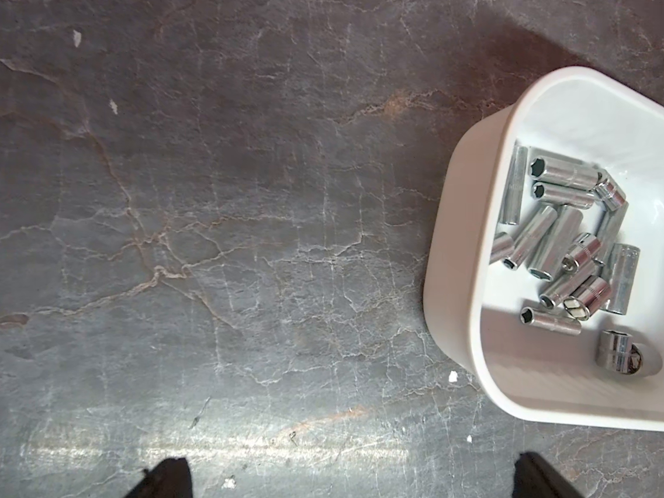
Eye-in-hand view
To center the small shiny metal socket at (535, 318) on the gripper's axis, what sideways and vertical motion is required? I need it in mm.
right 124 and down 68
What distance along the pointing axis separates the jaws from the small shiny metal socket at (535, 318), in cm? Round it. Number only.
15
